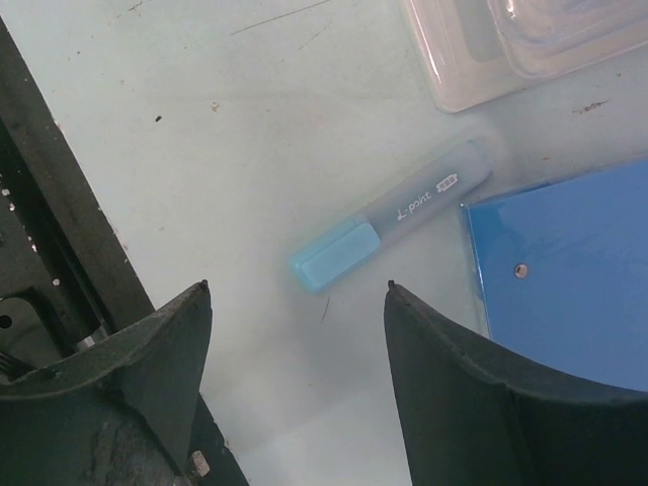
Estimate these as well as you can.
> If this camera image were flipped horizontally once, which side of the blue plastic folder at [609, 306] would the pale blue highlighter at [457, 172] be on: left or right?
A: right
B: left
A
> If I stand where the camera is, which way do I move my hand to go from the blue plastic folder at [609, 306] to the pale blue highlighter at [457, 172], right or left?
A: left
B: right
A
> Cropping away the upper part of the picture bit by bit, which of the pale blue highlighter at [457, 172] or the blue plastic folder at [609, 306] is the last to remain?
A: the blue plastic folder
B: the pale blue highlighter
A
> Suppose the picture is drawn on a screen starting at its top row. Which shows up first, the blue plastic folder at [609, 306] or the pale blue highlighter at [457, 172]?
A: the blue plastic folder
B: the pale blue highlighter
B
